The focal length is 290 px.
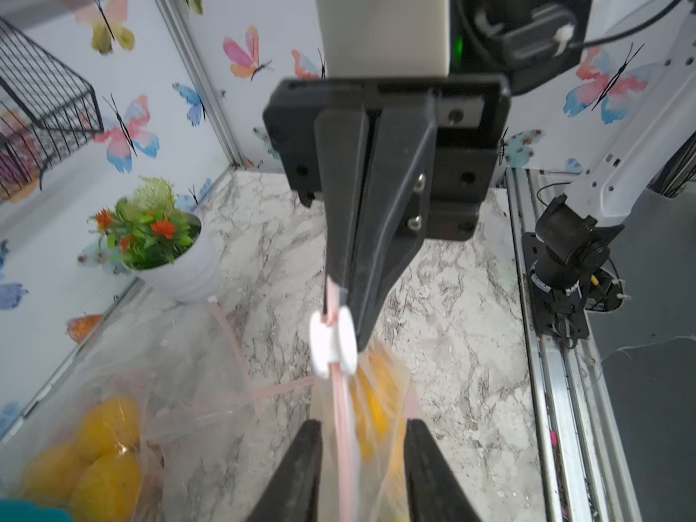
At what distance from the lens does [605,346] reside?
41.1 cm

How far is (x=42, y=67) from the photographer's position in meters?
0.445

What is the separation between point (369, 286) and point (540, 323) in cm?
45.1

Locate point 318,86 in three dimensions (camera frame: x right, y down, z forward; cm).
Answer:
(-1.3, -7.2, 13.0)

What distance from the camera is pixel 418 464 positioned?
0.241 feet

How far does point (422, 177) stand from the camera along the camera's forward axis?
11.4 centimetres

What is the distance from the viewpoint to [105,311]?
56.8 cm

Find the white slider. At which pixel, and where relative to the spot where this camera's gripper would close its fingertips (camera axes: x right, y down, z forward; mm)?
(333, 343), offset (-7, -30, -10)

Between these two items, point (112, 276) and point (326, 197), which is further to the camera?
point (112, 276)

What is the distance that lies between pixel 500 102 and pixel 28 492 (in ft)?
1.824

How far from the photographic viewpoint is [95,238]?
54.2 centimetres

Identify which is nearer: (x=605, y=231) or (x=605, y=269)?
(x=605, y=231)

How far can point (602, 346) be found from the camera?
41.2 cm

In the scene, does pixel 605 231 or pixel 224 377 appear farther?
pixel 224 377

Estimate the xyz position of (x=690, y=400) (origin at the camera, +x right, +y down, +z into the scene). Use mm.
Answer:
(441, 168, 359)

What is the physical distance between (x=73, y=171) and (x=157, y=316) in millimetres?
259

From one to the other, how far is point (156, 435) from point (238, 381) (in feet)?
0.390

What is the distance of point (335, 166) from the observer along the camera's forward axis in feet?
0.348
